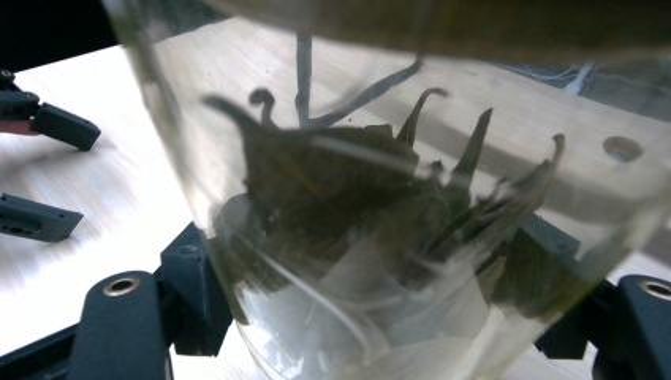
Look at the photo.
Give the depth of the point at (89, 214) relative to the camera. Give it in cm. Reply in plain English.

Its depth is about 23.8 centimeters.

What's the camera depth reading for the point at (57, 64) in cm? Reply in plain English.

The point at (57, 64) sits about 37.9 centimeters away.

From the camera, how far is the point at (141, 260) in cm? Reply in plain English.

About 21.4 centimeters.

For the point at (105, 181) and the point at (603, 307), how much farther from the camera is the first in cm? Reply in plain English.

By about 19.3 centimeters.

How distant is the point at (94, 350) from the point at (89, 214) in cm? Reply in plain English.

I get 23.3 centimeters.

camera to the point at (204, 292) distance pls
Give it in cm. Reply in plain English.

Depth: 6.9 centimeters.

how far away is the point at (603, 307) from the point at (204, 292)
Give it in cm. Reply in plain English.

Estimated: 7.9 centimeters.

